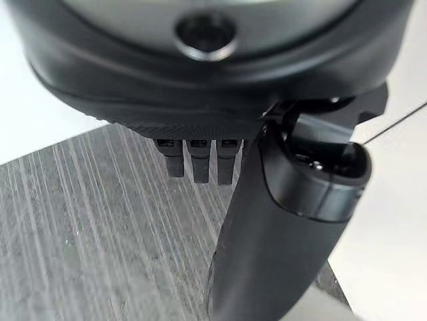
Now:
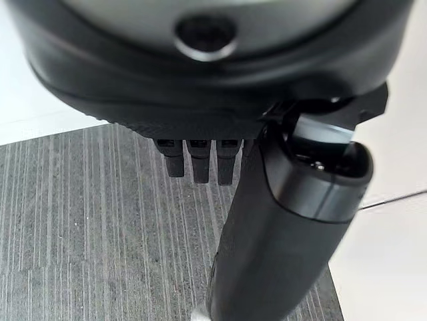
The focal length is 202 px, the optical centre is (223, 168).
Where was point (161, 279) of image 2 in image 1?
[165, 274]
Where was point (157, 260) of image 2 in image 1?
[156, 256]
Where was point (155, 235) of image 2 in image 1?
[150, 233]
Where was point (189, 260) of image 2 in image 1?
[188, 249]
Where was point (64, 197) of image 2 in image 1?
[47, 218]
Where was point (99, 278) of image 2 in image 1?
[103, 288]
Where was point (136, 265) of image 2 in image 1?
[137, 266]
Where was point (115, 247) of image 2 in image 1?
[112, 254]
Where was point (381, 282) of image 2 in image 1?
[358, 224]
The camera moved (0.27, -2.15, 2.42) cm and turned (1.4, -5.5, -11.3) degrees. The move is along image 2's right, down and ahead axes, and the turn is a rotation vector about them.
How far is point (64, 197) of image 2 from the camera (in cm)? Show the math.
Same point in image 1: (47, 218)
Lens distortion: small
Corrected for the turn = (47, 218) rotated by (-1.4, 5.5, 11.3) degrees = (72, 188)
Shift in y = 188 - 197 = -9 px, too small to triangulate
Estimated depth ≈ 53.5 cm
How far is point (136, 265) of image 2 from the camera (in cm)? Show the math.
Same point in image 1: (137, 266)
Lens distortion: small
Corrected for the turn = (137, 266) rotated by (-1.4, 5.5, 11.3) degrees = (141, 252)
Shift in y = 252 - 265 = -13 px
Pixels from centre = 252 - 168 = 84 px
Depth = (focal length · move down - pixels from centre · move ahead) / shift = (202 · (-2.15) - 84 · 2.42) / (-13) = (-434.3 - 203.28) / (-13) = -637.58 / (-13) = 49.0 cm
